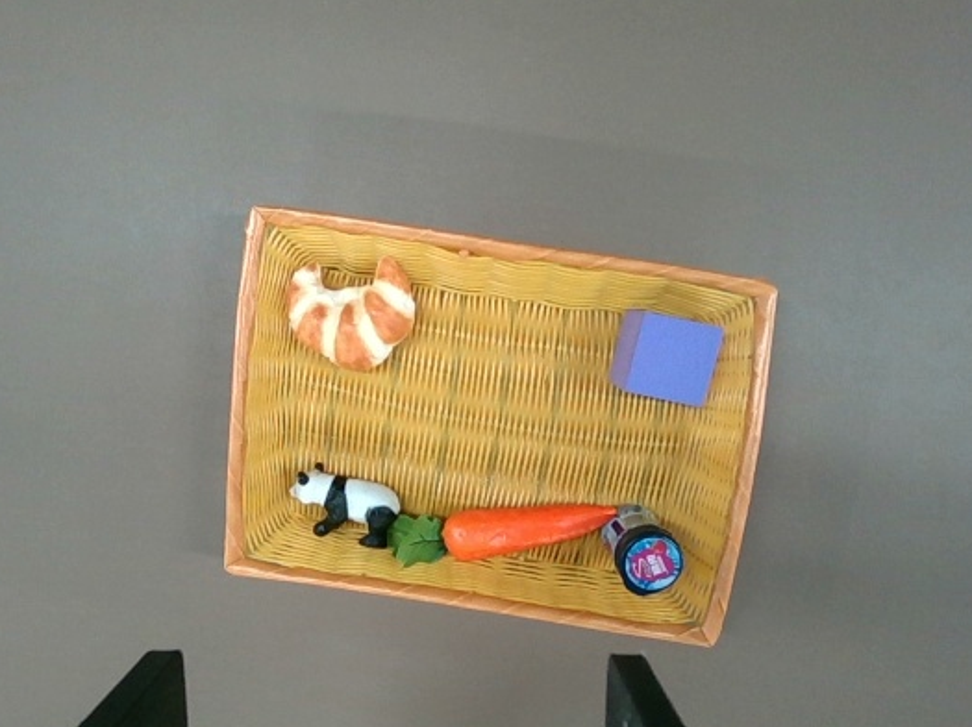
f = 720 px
> Actual length of the basket, please. Use a full sentence.
The maximum extent of the basket is roughly 39.5 centimeters.
> Let's figure out how wide the basket is. Use a full sentence.
In reality, the basket is 27.6 centimeters wide.
